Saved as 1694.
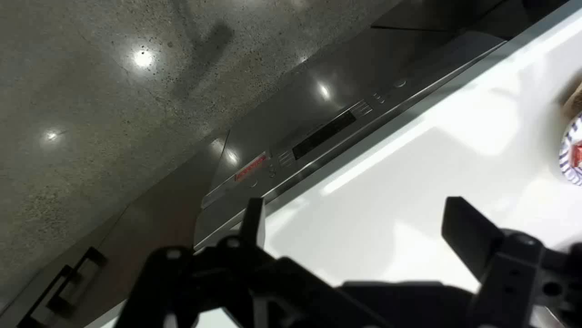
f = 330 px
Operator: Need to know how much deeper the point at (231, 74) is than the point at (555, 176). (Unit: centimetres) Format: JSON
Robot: {"value_cm": 59.3}
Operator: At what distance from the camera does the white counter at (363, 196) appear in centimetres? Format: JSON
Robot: {"value_cm": 49.6}
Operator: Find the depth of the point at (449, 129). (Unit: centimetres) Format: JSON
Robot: {"value_cm": 45.8}
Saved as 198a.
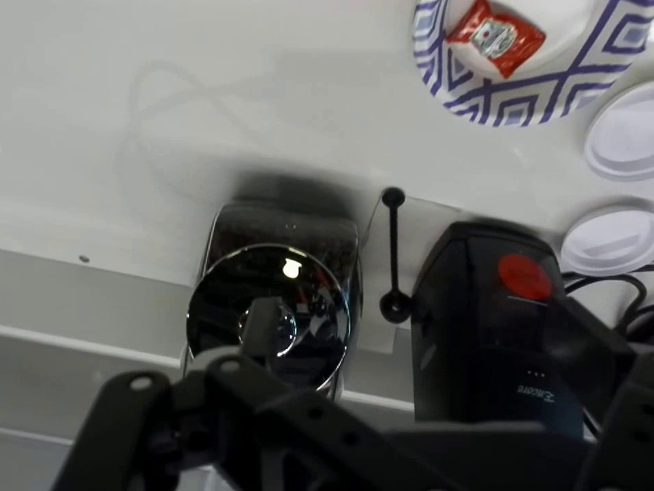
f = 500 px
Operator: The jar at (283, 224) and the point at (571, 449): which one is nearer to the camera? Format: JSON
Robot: {"value": "point at (571, 449)"}
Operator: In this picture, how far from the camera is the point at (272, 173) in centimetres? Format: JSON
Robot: {"value_cm": 47.8}
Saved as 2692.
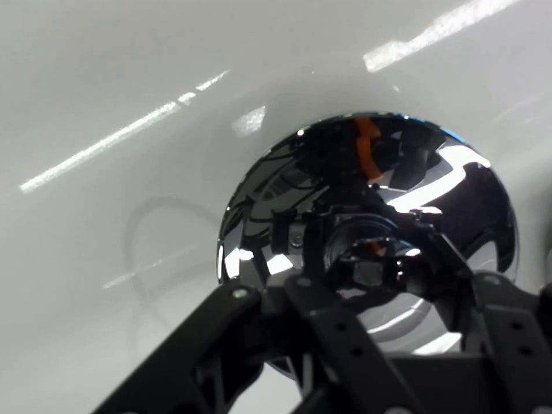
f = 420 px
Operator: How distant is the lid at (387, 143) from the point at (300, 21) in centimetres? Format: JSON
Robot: {"value_cm": 9.0}
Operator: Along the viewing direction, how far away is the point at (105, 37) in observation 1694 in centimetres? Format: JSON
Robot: {"value_cm": 101.6}
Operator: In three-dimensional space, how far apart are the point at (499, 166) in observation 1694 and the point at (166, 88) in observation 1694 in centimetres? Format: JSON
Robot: {"value_cm": 97.8}
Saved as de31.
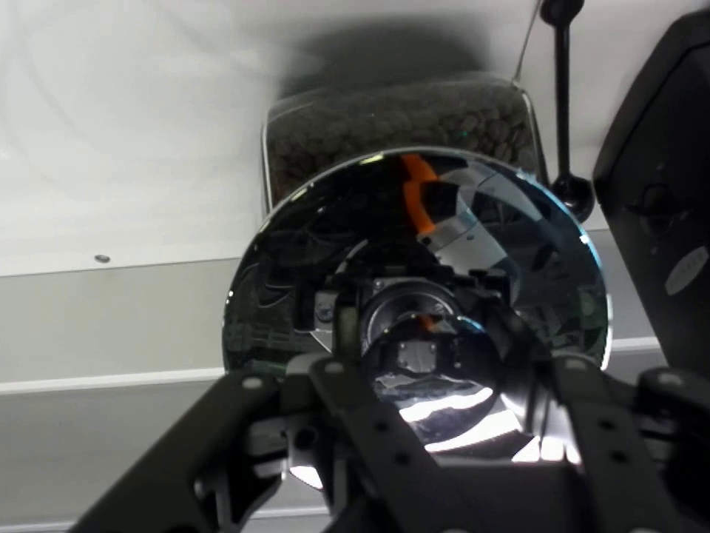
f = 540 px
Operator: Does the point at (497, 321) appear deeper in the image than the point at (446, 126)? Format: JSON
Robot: {"value": false}
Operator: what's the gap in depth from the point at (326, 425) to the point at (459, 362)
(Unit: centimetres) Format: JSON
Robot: {"value_cm": 5.6}
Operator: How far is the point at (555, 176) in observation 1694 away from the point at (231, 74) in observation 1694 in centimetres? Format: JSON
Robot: {"value_cm": 90.4}
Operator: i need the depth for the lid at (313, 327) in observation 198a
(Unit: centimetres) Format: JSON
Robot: {"value_cm": 38.4}
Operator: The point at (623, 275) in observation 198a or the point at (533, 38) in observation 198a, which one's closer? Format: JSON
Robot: {"value": "point at (533, 38) in observation 198a"}
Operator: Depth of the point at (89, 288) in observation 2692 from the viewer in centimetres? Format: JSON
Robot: {"value_cm": 30.2}
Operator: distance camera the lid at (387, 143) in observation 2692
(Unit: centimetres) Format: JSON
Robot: {"value_cm": 17.4}
